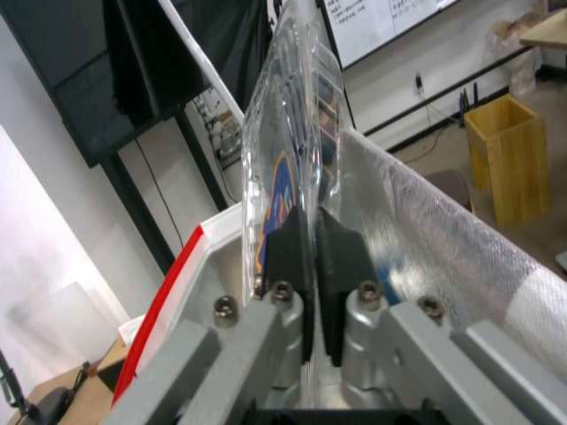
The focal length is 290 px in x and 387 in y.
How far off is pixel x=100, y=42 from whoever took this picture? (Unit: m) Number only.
0.77

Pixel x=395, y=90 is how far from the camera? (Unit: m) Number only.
2.53

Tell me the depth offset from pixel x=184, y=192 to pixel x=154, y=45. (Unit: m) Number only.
-0.27

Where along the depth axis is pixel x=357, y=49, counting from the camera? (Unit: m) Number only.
2.15

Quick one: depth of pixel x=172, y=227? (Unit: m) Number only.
1.10

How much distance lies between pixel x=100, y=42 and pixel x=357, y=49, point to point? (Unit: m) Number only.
1.84

